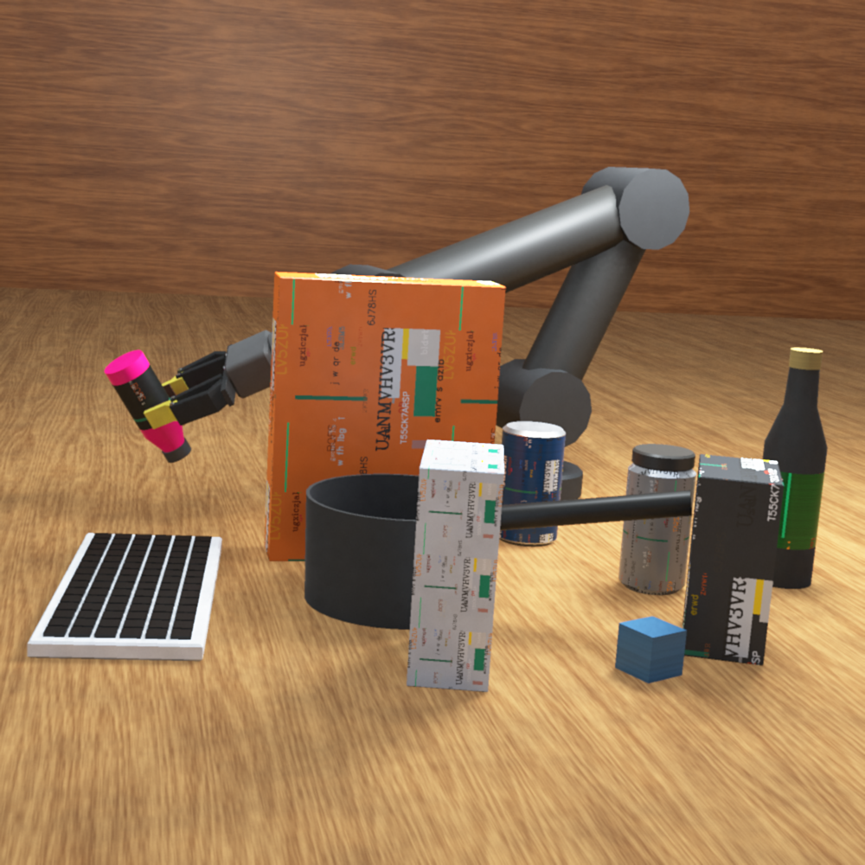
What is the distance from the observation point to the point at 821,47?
399.7 cm

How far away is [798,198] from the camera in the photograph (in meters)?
4.078

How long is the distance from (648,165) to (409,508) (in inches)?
114.11

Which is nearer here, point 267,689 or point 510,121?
point 267,689

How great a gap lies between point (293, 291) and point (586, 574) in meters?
0.394

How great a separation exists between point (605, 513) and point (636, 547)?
0.125 m

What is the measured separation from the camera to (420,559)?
3.200 feet

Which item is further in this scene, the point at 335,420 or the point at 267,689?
the point at 335,420

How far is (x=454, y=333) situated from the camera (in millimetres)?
1277

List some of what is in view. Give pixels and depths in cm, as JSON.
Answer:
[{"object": "box", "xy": [372, 382], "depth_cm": 127.0}, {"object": "jar", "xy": [658, 539], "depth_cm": 123.7}]

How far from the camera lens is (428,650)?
38.91 inches

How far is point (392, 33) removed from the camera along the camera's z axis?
146.07 inches

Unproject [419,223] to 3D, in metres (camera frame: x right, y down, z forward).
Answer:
(-0.036, -0.601, 3.835)

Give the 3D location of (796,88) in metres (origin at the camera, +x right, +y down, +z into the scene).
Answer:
(1.093, -1.033, 4.005)

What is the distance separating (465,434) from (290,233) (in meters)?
2.560

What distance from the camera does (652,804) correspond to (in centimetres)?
83.0

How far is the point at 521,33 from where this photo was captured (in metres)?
3.789

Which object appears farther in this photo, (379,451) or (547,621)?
(379,451)
